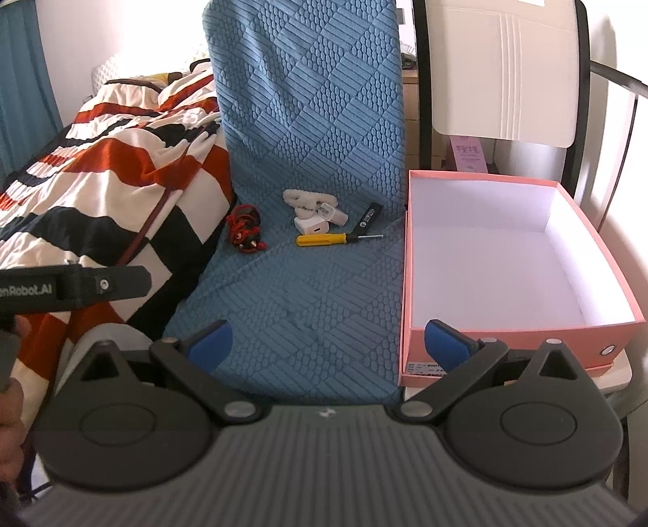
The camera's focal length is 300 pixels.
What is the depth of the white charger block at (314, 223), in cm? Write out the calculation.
Real size: about 6.3 cm
Edges: (295, 225), (328, 223)
Apparent size = sqrt((328 - 295)^2 + (225 - 223)^2) = 33 px
Depth = focal length * real size / apparent size = 300 * 6.3 / 33 = 57.3 cm
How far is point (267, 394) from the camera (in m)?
0.362
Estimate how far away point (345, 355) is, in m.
0.386
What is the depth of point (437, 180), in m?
0.477
